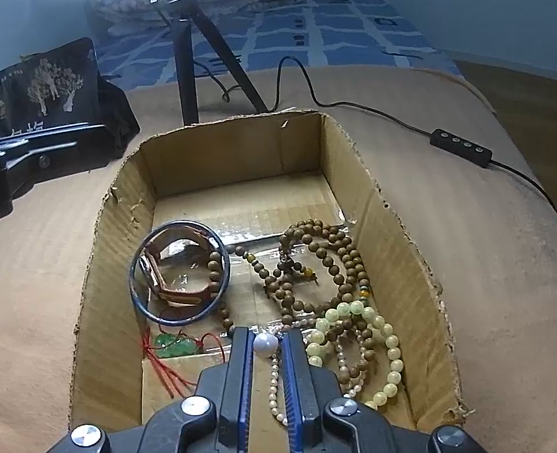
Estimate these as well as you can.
What's the z-distance of the spot at <486, 402> from the camera (millimetres)?
Answer:
169
Check if the spot at <494, 268> is closer to camera than the spot at <305, 19>. Return a boolean.
Answer:
True
If I'm looking through this camera, how far away is the spot at <374, 295> (millimetres)?
Answer:
223
